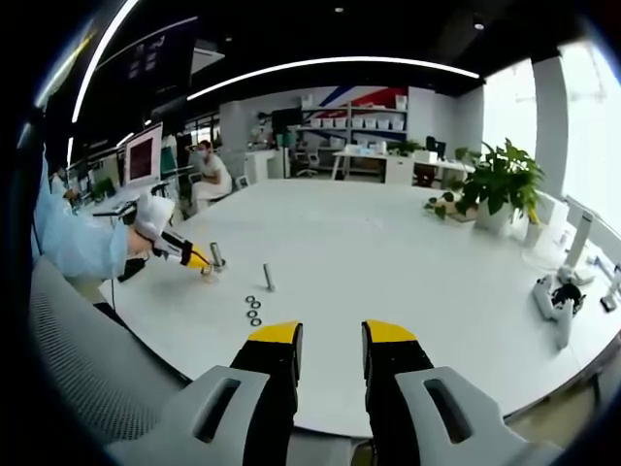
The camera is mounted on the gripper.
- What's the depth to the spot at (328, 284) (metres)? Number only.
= 0.39
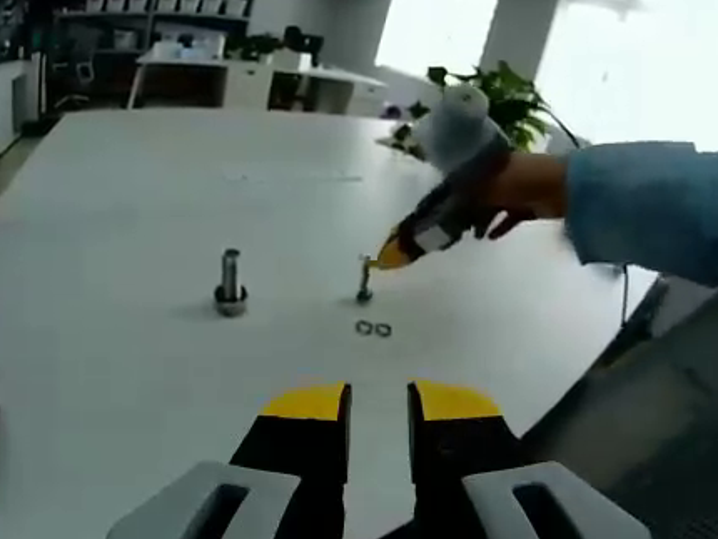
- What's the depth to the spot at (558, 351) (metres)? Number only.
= 0.40
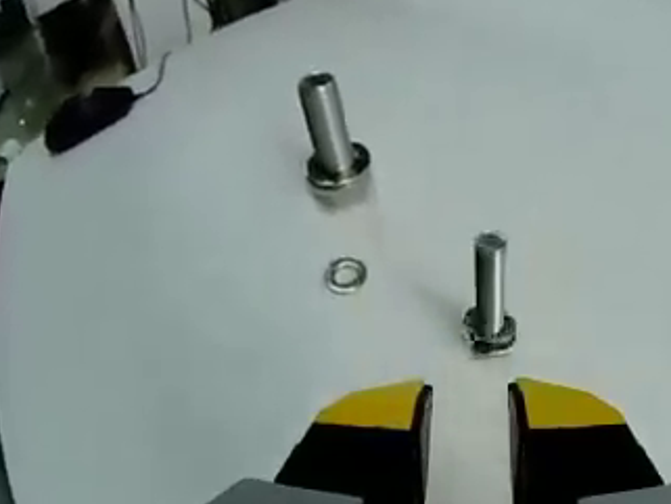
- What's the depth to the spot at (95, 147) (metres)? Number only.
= 0.37
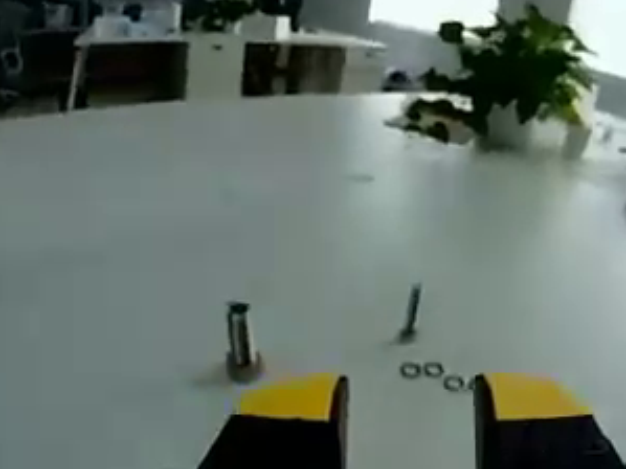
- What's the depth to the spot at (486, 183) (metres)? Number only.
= 0.77
